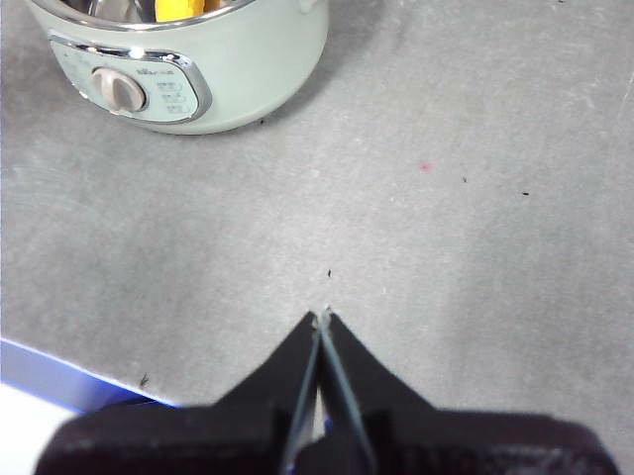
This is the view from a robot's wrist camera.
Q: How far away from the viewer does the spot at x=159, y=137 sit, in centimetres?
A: 42.4 cm
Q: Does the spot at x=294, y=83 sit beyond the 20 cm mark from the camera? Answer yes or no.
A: yes
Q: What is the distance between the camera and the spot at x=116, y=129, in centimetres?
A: 42.8 cm
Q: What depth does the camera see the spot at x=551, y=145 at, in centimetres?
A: 40.9 cm
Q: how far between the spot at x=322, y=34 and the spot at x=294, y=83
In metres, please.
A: 0.052 m
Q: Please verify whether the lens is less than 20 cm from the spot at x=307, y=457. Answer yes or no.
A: yes
